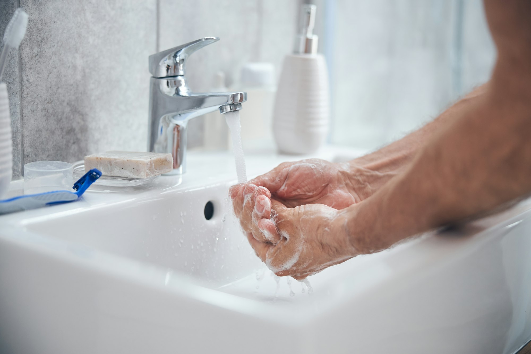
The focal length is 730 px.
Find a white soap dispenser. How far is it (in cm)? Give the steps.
Pixel: (302, 93)
Endpoints: (298, 152), (309, 5)
Span in pixels = √((309 - 298)² + (152 - 5)²) = 147 px
Physical span ≈ 21.8 cm
Depth = focal length × physical span / span in pixels = 730 × 21.8 / 147 = 108.3 cm
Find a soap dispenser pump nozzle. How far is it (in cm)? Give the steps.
Pixel: (306, 31)
Endpoints: (305, 53), (308, 4)
Span in pixels = √((308 - 305)² + (53 - 4)²) = 49 px
Physical span ≈ 7.3 cm
Depth = focal length × physical span / span in pixels = 730 × 7.3 / 49 = 108.8 cm
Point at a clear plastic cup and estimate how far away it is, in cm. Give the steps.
Pixel: (47, 176)
Endpoints: (24, 178), (71, 174)
Span in pixels = √((71 - 24)² + (178 - 174)²) = 47 px
Physical span ≈ 5.1 cm
Depth = focal length × physical span / span in pixels = 730 × 5.1 / 47 = 79.2 cm
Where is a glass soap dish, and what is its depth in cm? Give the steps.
Pixel: (112, 179)
Endpoints: (73, 171), (150, 182)
Span in pixels = √((150 - 73)² + (182 - 171)²) = 78 px
Physical span ≈ 8.8 cm
Depth = focal length × physical span / span in pixels = 730 × 8.8 / 78 = 82.4 cm
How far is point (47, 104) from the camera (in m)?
0.85
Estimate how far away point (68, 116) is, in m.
0.88
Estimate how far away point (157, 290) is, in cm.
58.5
